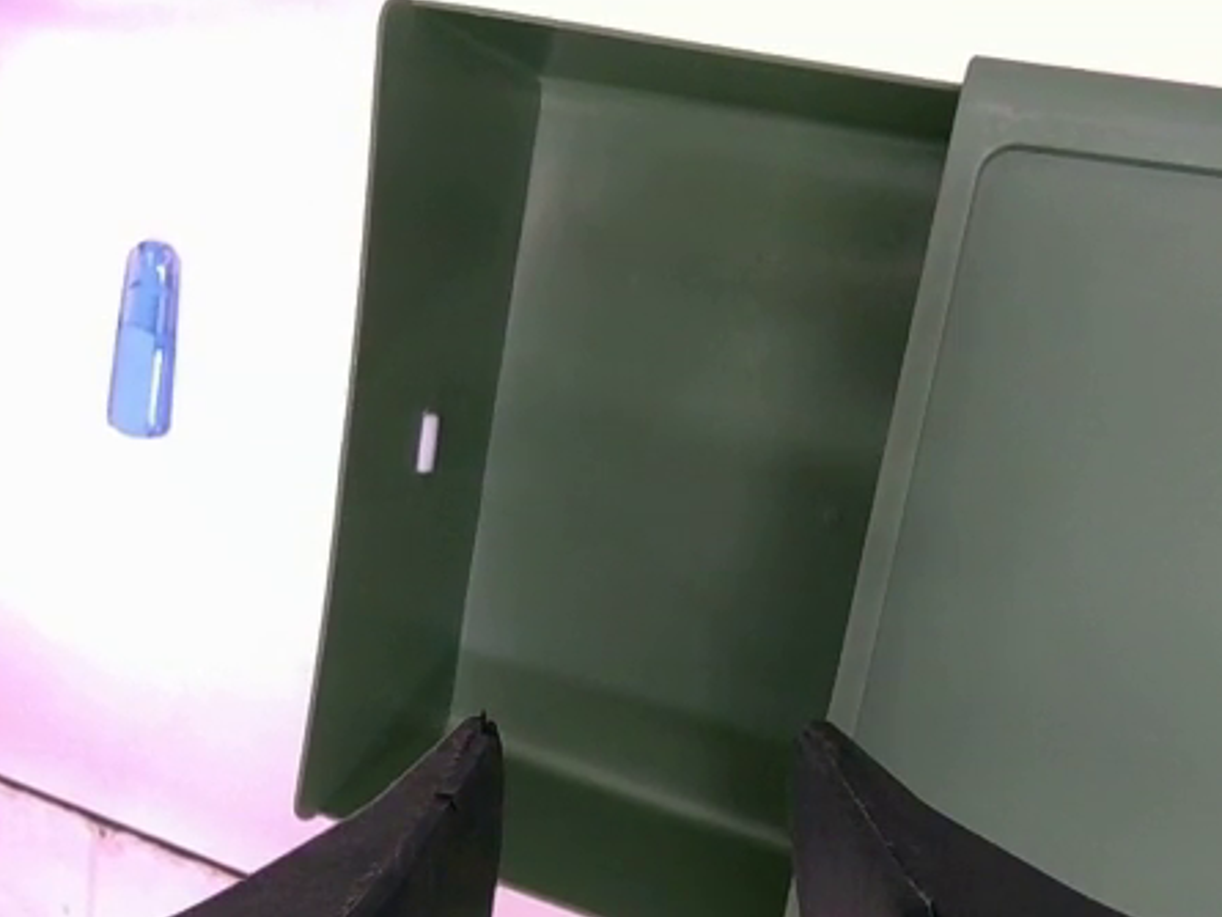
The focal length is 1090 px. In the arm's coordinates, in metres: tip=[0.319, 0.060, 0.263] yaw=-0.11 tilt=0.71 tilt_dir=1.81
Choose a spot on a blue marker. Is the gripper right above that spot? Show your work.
Blue marker: pixel (141, 385)
Going straight down, the gripper lands at: (799, 569)
Error right in the image ≈ -0.315 m
Error up in the image ≈ 0.045 m
Image right, in the arm's axes = (cos(yaw), sin(yaw)) = (cos(-0.11), sin(-0.11)) = (0.994, -0.110)
Image up, in the arm's axes = (-sin(yaw), cos(yaw)) = (0.110, 0.994)
Move = error right × image right + error up × image up = -0.315 × (0.994, -0.110) + 0.045 × (0.110, 0.994) = (-0.308, 0.079) m
Target = tip + move = (0.319, 0.060) + (-0.308, 0.079) = (0.011, 0.139) m
Length of the move = √((-0.308)² + 0.079²) = 0.318 m
Lined up (within 0.02 m)? 0.318 ≥ 0.02, so no
